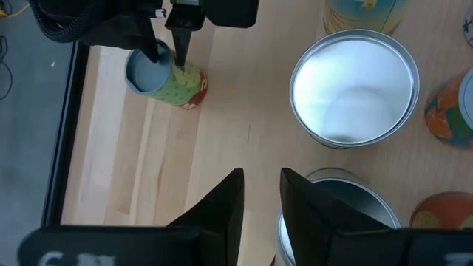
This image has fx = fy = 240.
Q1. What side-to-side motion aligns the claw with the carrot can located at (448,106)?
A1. right by 0.138 metres

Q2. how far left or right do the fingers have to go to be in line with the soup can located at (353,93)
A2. right by 0.057 metres

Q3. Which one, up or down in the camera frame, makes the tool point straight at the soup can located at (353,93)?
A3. up

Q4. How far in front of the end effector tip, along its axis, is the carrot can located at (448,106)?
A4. roughly 0.068 metres

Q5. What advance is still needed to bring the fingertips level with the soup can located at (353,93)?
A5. roughly 0.043 metres

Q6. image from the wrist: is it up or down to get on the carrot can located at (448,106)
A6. up

